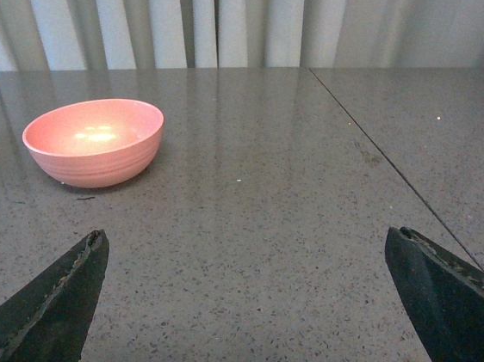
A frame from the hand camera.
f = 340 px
Q1. L/R offset to the bowl at pixel x=96, y=143 from the tips? Reply in plain English.
A1. It comes to 13.9 centimetres to the left.

Q2. How far ahead along the tool axis is the bowl at pixel x=96, y=143 from the TCP? Reply in plain English.
A2. Looks like 27.7 centimetres.

